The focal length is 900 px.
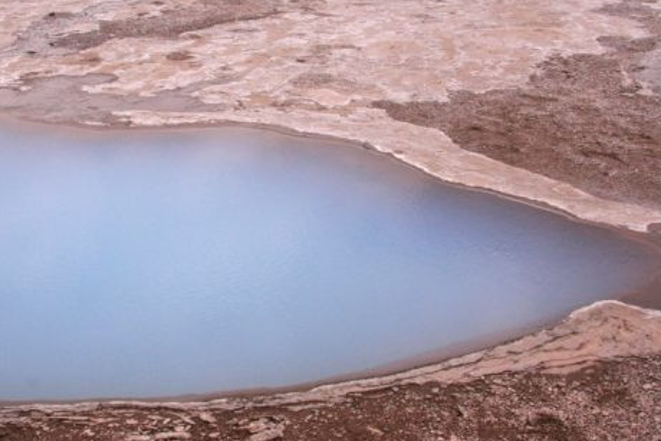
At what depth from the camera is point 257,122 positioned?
21.8 ft

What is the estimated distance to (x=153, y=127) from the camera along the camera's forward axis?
6553 millimetres

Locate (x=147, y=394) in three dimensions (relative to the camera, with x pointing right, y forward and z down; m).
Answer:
(-0.78, 3.84, 0.73)

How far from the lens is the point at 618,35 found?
8.96 meters

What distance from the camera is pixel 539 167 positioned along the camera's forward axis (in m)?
6.03

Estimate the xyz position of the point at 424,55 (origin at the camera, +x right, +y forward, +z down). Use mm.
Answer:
(851, 8190, -1500)

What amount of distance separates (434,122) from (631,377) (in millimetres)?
3172

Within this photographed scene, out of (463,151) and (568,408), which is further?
(463,151)

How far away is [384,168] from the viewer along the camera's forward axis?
6.03 metres

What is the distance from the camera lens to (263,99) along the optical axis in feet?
23.1

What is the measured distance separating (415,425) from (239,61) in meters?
5.05

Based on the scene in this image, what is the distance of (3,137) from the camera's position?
6461 millimetres

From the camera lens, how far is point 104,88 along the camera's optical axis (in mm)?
7305

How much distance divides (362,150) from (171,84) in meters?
2.01

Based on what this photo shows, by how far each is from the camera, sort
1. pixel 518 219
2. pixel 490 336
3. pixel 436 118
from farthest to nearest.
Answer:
pixel 436 118, pixel 518 219, pixel 490 336

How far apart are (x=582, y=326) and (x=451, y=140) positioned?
93.8 inches

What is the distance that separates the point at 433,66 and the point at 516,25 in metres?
1.75

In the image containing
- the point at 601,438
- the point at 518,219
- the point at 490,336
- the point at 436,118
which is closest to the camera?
the point at 601,438

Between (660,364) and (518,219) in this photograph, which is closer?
(660,364)

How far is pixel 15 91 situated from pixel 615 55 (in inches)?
209

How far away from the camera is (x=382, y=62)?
7.97 meters

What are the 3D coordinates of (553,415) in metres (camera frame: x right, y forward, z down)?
(0.87, 3.65, 0.76)

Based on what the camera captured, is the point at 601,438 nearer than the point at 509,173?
Yes
